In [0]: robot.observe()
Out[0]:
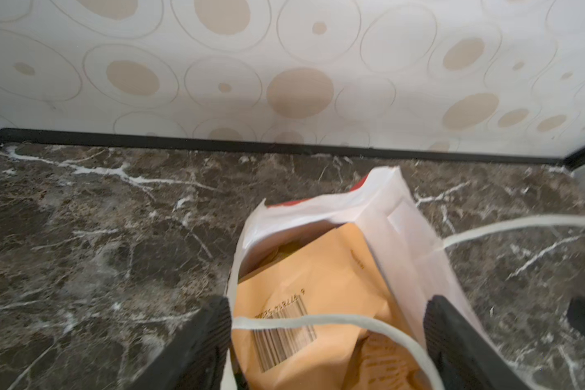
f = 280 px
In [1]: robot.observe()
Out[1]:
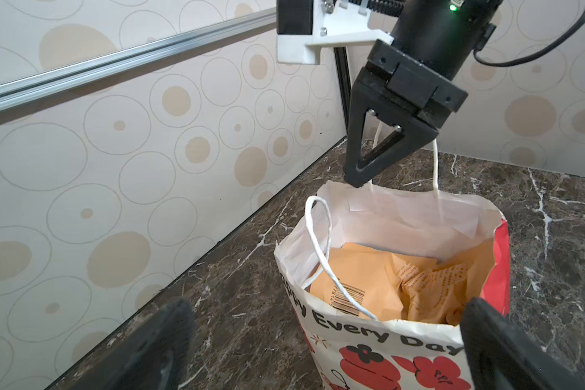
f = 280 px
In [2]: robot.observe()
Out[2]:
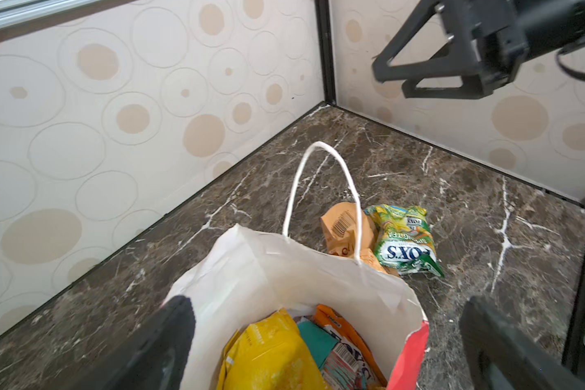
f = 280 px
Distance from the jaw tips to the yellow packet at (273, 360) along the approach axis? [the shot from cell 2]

12.2 centimetres.

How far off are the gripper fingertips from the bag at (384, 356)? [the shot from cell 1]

16.3 centimetres.

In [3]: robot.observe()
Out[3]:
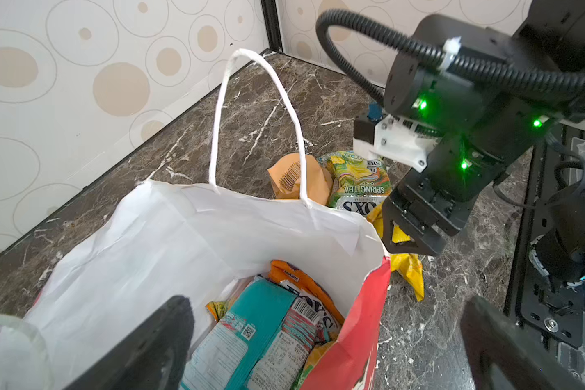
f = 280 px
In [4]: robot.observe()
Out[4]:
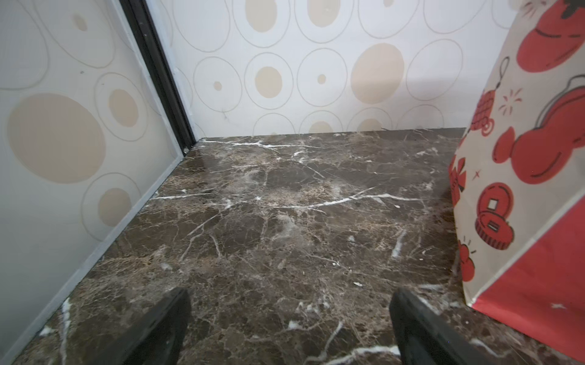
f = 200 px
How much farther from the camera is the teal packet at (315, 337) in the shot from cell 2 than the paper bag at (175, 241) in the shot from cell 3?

9.9 centimetres.

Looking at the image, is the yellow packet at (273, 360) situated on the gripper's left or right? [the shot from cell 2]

Left.

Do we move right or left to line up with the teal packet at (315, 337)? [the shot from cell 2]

Left.

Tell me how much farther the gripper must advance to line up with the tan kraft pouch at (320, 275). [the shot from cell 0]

9.2 centimetres.

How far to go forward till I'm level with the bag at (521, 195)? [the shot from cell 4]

5.8 centimetres.

